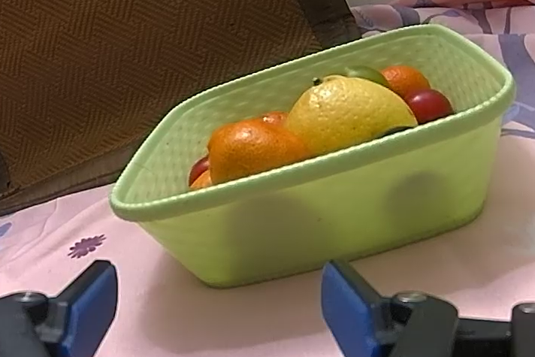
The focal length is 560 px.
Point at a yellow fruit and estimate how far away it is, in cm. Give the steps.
Location: (340, 113)
Edges: (287, 128), (395, 94)
Size in pixels = √((395 - 287)² + (128 - 94)²) = 113 px
Actual size ≈ 5.0 cm
Depth = focal length · actual size / size in pixels = 560 · 5.0 / 113 = 24.8 cm
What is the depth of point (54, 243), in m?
0.35
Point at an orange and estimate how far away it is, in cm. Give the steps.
Location: (249, 147)
Edges: (210, 157), (294, 134)
Size in pixels = √((294 - 210)² + (157 - 134)²) = 87 px
Actual size ≈ 3.6 cm
Depth = focal length · actual size / size in pixels = 560 · 3.6 / 87 = 23.2 cm
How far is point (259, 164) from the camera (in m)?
0.22
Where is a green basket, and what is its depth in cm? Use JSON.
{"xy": [370, 198], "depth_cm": 20.1}
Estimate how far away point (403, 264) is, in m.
0.21
